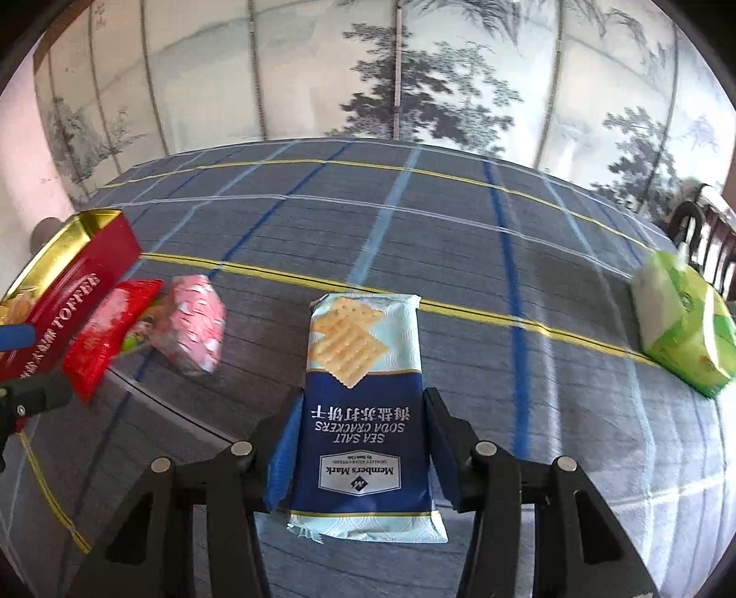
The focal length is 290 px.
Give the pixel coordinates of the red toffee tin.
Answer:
[68, 286]

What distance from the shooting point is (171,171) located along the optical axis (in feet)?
1.30

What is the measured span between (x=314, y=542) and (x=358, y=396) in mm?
65

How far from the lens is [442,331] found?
15.4 cm

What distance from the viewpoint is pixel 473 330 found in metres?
0.15

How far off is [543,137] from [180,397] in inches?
42.34

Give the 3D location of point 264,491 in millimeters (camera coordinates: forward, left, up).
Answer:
(58, 27, -50)

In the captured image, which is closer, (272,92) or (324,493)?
(324,493)

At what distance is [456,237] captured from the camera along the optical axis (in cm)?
21.9

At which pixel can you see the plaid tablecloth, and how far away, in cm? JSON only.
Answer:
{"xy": [461, 239], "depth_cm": 21.6}

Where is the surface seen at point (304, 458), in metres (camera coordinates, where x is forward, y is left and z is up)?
(0.091, 0.023, -0.058)

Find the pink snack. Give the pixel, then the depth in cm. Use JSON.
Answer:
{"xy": [195, 318], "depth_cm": 12.1}

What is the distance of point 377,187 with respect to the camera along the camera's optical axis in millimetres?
280

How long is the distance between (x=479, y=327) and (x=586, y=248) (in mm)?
190

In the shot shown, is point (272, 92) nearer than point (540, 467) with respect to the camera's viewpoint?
No

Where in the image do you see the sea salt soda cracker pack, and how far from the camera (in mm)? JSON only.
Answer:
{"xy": [364, 406], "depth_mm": 105}

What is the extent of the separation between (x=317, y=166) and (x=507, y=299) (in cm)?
27.7

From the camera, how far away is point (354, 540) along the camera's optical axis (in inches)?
3.17

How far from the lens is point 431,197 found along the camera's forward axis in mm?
268

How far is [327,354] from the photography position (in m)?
0.12

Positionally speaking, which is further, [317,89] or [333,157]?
[317,89]
